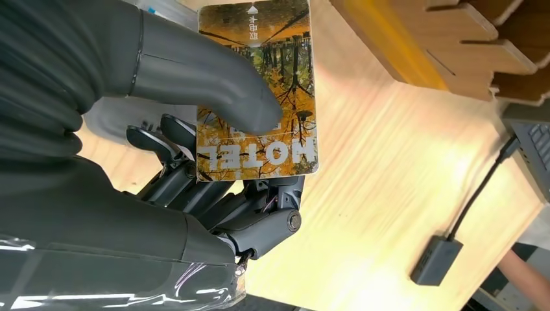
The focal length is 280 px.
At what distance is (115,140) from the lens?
20.3cm

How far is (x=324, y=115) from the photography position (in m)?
0.251

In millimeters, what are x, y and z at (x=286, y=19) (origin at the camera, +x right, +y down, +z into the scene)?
(5, -62, 123)

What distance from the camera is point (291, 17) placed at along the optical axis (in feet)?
0.401

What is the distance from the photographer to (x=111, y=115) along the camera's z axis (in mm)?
191

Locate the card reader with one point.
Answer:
(436, 260)

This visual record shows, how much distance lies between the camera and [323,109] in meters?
0.248

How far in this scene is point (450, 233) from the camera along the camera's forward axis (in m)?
0.353

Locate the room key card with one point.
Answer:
(292, 92)

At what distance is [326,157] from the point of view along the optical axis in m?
0.269

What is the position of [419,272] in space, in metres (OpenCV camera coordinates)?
(0.186, 0.146, 0.356)

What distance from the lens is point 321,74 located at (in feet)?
0.770
